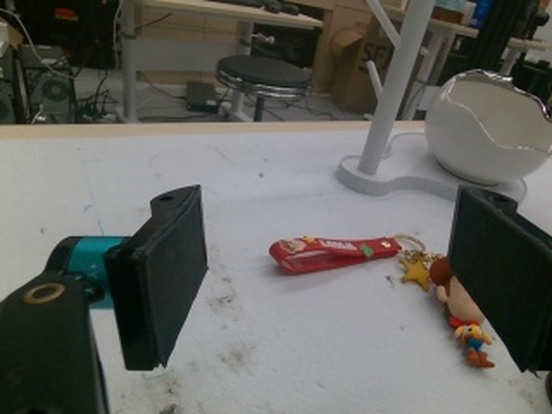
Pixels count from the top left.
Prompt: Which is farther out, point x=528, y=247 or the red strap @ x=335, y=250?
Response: red strap @ x=335, y=250

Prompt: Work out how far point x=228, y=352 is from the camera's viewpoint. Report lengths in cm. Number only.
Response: 19.4

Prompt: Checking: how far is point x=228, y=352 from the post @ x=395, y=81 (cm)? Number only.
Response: 25.9

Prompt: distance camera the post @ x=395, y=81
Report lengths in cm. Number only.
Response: 32.2

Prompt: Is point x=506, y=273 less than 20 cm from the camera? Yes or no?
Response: Yes

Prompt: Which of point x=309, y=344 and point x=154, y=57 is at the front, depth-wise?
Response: point x=309, y=344

